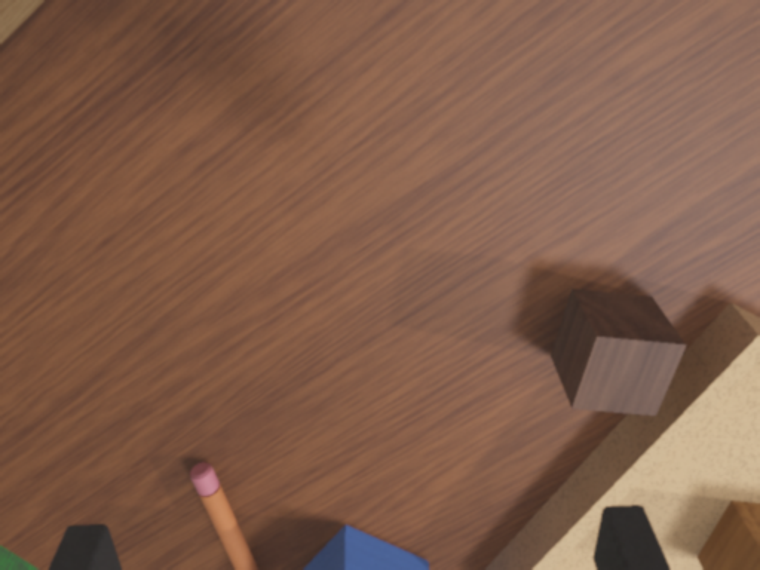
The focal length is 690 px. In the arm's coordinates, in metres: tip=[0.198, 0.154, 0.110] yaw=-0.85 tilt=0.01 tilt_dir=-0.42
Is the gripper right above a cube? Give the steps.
Cube: pixel (615, 352)
Spot straight below the gripper: (356, 266)
Error right in the image ~ 0.079 m
Error up in the image ~ -0.019 m
Image right, in the arm's axes = (cos(yaw), sin(yaw)) = (cos(-0.85), sin(-0.85)) = (0.660, -0.751)
Image up, in the arm's axes = (-sin(yaw), cos(yaw)) = (0.751, 0.660)
Move = error right * image right + error up * image up = 0.079 * (0.660, -0.751) + (-0.019) * (0.751, 0.660) = (0.038, -0.072) m
Target = tip + move = (0.198, 0.154) + (0.038, -0.072) = (0.236, 0.082) m
Length of the move = sqrt(0.038**2 + (-0.072)**2) = 0.081 m
Lined up (within 0.02 m)? 0.081 >= 0.02, so no
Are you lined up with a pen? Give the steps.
Pen: pixel (221, 517)
Spot straight below the gripper: (356, 266)
Error right in the image ~ -0.058 m
Error up in the image ~ -0.107 m
Image right, in the arm's axes = (cos(yaw), sin(yaw)) = (cos(-0.85), sin(-0.85)) = (0.660, -0.751)
Image up, in the arm's axes = (-sin(yaw), cos(yaw)) = (0.751, 0.660)
Move = error right * image right + error up * image up = -0.058 * (0.660, -0.751) + (-0.107) * (0.751, 0.660) = (-0.119, -0.027) m
Target = tip + move = (0.198, 0.154) + (-0.119, -0.027) = (0.079, 0.127) m
Length of the move = sqrt((-0.119)**2 + (-0.027)**2) = 0.122 m
Lined up (within 0.02 m)? 0.122 >= 0.02, so no
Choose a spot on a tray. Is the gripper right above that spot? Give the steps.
Tray: pixel (682, 478)
Spot straight below the gripper: (356, 266)
Error right in the image ~ 0.126 m
Error up in the image ~ -0.103 m
Image right, in the arm's axes = (cos(yaw), sin(yaw)) = (cos(-0.85), sin(-0.85)) = (0.660, -0.751)
Image up, in the arm's axes = (-sin(yaw), cos(yaw)) = (0.751, 0.660)
Move = error right * image right + error up * image up = 0.126 * (0.660, -0.751) + (-0.103) * (0.751, 0.660) = (0.006, -0.163) m
Target = tip + move = (0.198, 0.154) + (0.006, -0.163) = (0.204, -0.009) m
Length of the move = sqrt(0.006**2 + (-0.163)**2) = 0.163 m
Lined up (within 0.02 m)? 0.163 >= 0.02, so no
